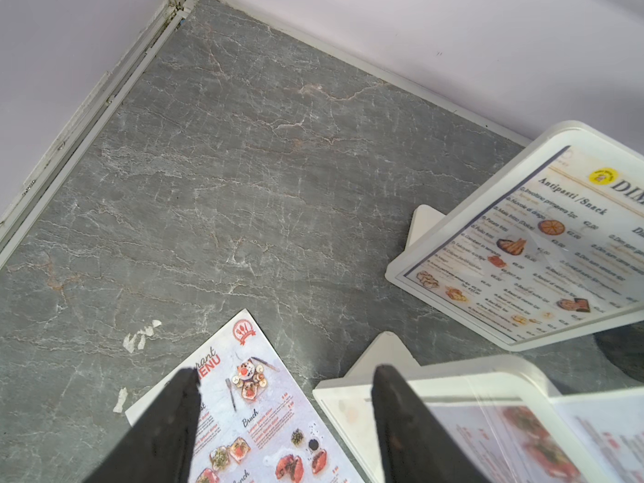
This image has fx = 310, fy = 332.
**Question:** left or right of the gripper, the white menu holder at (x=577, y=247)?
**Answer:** Right

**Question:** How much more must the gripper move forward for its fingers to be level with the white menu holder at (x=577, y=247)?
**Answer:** 0.138 m

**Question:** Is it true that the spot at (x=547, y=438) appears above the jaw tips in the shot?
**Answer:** No

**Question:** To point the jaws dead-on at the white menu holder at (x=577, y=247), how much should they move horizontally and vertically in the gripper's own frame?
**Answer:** Right: 0.229 m; down: 0.043 m

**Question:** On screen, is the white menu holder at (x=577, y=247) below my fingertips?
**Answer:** No

